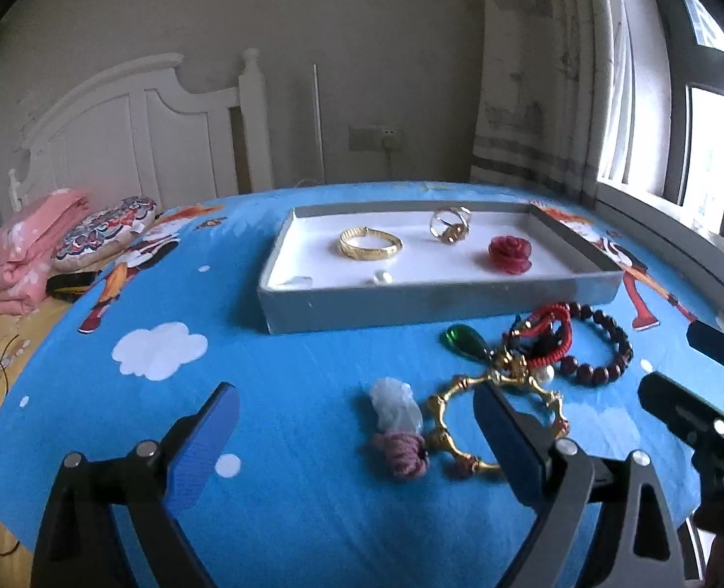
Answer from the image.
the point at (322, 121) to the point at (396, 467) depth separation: 0.768 m
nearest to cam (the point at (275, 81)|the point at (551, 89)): the point at (551, 89)
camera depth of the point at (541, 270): 0.249 m
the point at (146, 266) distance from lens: 0.294 m
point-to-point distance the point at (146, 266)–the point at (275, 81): 0.812 m
